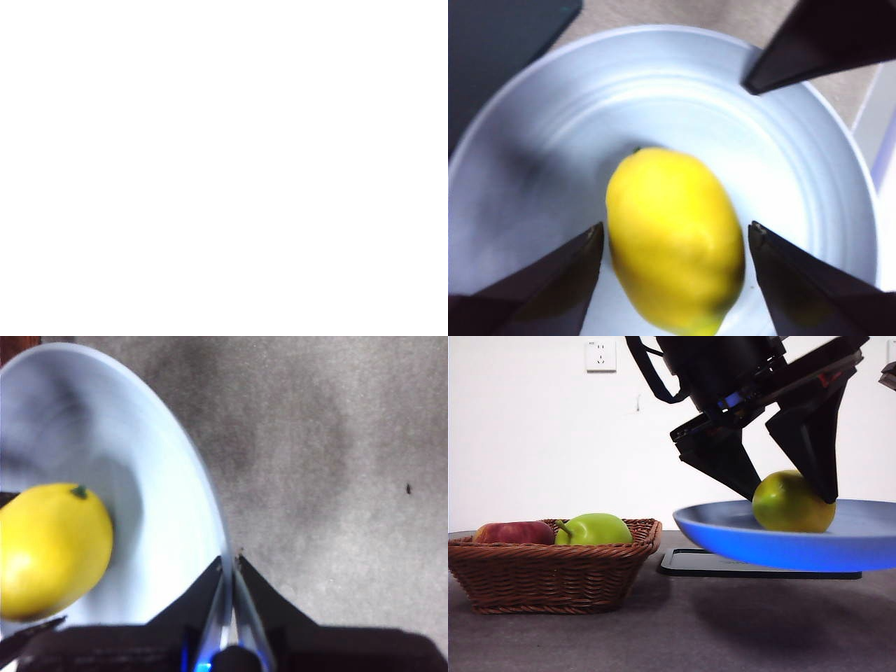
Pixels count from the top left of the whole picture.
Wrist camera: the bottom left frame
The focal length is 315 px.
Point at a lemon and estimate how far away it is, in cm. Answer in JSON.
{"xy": [48, 546], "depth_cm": 14.9}
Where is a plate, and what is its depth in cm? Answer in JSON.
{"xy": [161, 511], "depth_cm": 16.6}
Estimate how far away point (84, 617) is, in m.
0.194
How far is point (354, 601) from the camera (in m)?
0.191
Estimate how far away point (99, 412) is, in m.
0.171
